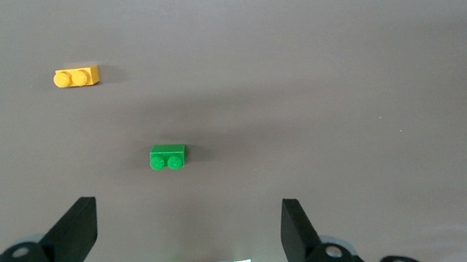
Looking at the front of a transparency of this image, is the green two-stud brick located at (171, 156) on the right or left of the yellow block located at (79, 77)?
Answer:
Right.
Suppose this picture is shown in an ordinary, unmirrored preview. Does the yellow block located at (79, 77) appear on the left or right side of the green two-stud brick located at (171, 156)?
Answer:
Left.
